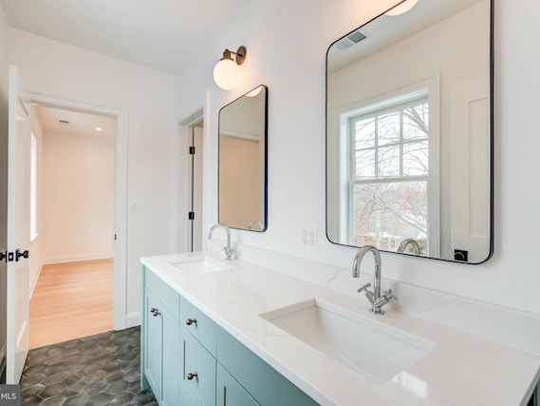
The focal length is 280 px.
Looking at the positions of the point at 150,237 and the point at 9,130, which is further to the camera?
the point at 150,237

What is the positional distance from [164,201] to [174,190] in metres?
0.15

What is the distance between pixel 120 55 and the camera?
2563mm

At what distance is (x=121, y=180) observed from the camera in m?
2.63

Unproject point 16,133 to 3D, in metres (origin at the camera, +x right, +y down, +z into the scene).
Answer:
(-1.49, -0.41, 1.58)

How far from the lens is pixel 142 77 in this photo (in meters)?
2.78

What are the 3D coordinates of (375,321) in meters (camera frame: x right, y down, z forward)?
(0.33, 0.38, 0.91)

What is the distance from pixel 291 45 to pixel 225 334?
4.69 ft

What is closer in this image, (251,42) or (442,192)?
(442,192)

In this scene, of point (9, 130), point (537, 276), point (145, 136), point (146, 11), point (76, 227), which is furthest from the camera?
point (76, 227)

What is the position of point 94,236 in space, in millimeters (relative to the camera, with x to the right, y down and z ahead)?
(-3511, 663, 5451)

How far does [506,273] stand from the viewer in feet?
2.64

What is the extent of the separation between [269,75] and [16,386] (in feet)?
6.98

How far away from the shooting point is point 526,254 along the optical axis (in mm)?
774

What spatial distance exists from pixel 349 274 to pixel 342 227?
19 centimetres

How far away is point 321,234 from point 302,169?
1.12ft

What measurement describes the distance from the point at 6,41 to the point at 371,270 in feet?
9.81

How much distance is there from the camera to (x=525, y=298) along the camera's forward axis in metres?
0.77

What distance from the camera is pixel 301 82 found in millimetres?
1448

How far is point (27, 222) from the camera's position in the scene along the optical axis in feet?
6.65

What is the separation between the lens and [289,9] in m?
1.52

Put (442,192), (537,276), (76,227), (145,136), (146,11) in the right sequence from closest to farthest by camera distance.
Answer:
(537,276) → (442,192) → (146,11) → (145,136) → (76,227)

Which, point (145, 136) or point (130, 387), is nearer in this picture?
point (130, 387)
